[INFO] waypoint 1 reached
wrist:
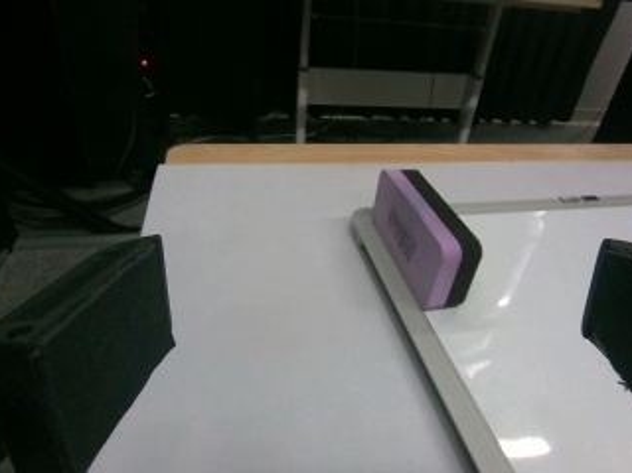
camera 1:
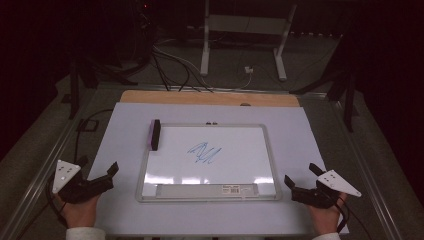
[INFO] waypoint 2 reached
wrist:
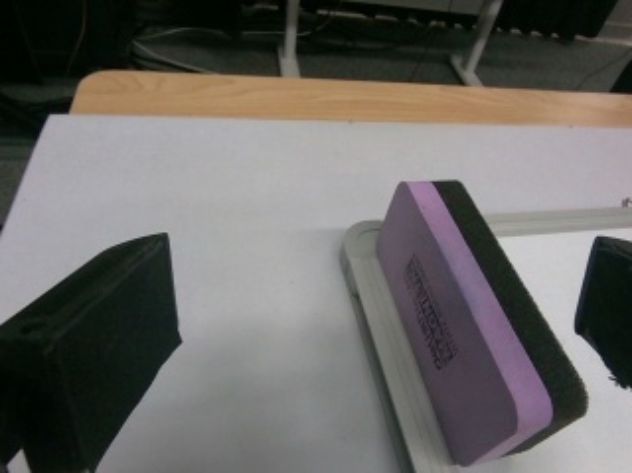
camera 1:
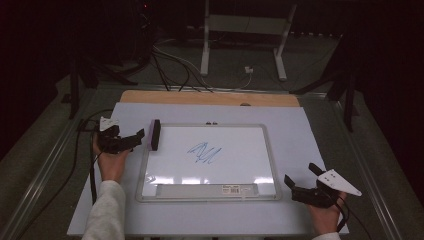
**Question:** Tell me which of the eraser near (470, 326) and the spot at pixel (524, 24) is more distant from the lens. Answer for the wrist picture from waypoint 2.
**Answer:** spot at pixel (524, 24)

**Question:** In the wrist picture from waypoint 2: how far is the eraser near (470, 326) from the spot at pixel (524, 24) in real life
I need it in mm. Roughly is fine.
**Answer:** 2414

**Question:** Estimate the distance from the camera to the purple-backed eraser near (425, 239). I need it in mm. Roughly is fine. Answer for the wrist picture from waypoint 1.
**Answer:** 262

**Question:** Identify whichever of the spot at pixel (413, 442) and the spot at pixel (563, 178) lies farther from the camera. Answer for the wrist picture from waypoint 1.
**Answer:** spot at pixel (563, 178)

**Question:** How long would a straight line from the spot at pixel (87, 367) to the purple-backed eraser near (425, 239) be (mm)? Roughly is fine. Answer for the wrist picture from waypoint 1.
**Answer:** 222

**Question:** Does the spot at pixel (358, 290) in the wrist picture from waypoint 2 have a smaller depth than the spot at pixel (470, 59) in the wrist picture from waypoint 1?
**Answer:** yes

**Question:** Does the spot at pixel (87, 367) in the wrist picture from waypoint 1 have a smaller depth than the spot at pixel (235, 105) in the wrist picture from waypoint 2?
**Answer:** yes

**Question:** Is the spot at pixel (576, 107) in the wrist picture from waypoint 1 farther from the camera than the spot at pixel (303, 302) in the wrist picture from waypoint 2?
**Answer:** yes

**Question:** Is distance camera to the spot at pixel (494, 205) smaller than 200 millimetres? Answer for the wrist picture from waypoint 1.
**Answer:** no

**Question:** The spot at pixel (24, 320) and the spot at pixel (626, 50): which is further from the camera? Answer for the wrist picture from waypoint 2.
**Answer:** spot at pixel (626, 50)

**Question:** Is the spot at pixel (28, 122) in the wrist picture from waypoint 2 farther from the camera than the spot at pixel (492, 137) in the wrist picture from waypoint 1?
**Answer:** no

